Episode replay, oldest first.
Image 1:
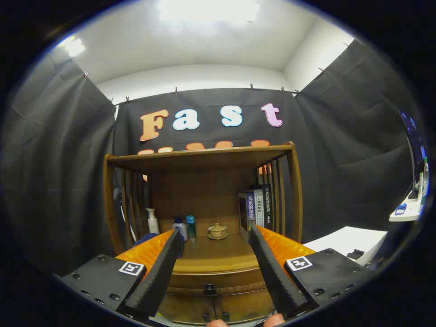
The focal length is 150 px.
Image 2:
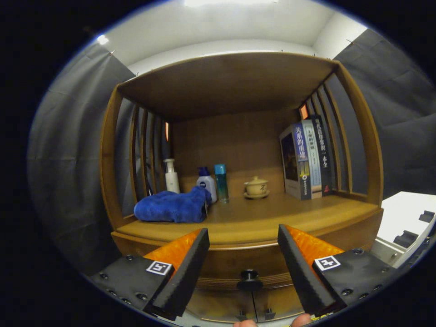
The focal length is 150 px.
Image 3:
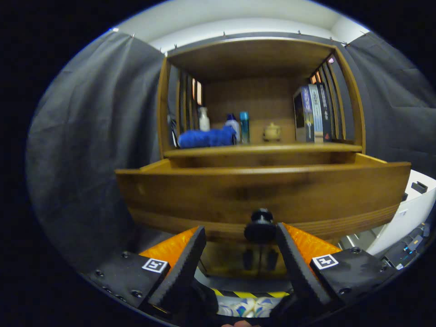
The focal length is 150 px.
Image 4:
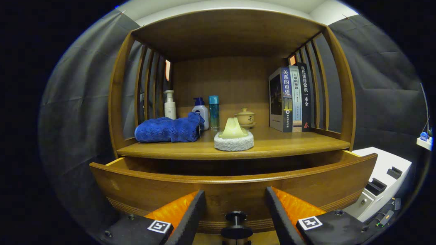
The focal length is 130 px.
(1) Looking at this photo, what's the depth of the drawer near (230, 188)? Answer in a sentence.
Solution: The distance between the lens and the drawer near (230, 188) is 0.134 m.
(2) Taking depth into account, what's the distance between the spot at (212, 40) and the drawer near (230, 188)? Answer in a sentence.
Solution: The segment joining the spot at (212, 40) and the drawer near (230, 188) has a length of 0.514 m.
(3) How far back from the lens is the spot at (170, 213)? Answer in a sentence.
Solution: The photo places the spot at (170, 213) at a depth of 0.084 m.
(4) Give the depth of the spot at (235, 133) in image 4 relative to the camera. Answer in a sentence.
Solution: The spot at (235, 133) in image 4 has a depth from the camera of 0.245 m.
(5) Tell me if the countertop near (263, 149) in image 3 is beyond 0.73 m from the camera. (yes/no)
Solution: no
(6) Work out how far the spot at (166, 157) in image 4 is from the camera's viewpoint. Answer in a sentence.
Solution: The distance from the camera to the spot at (166, 157) in image 4 is 0.232 m.
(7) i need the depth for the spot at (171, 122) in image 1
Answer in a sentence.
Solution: Seen from the camera, the spot at (171, 122) in image 1 lies at a depth of 1.252 m.
